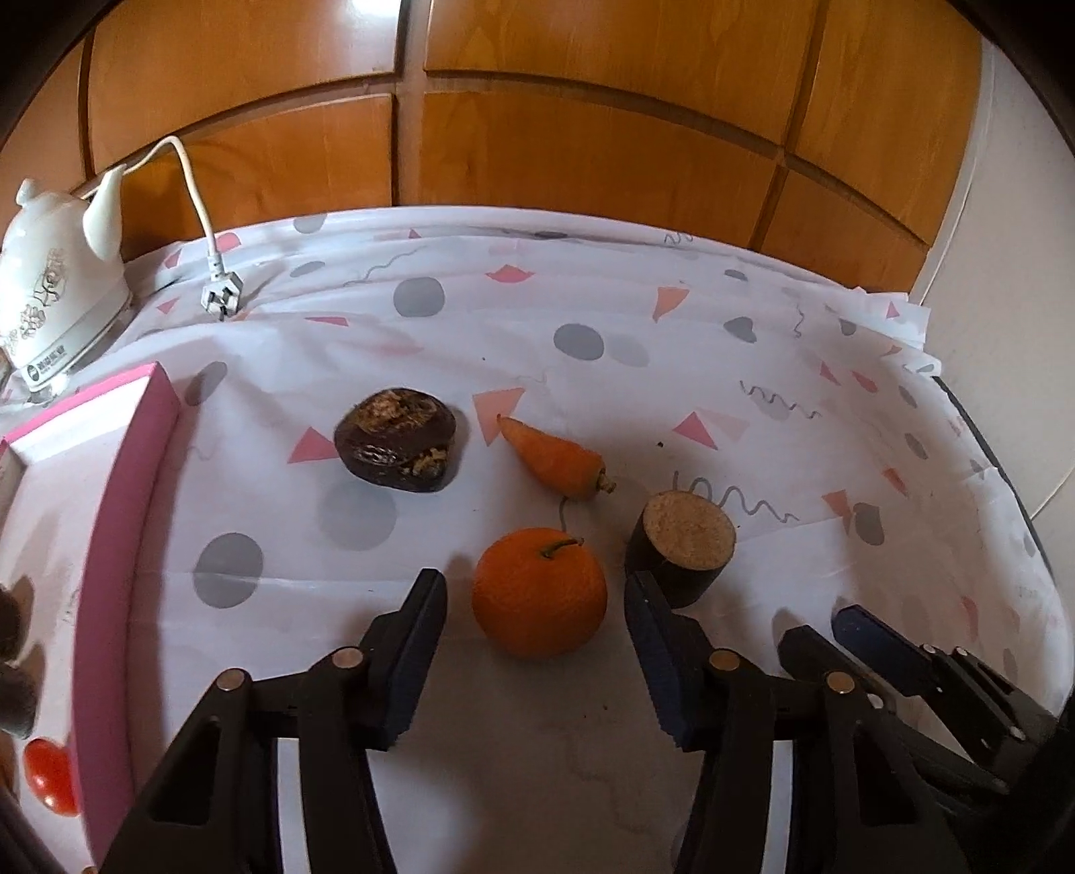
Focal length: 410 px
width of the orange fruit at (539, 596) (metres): 0.037
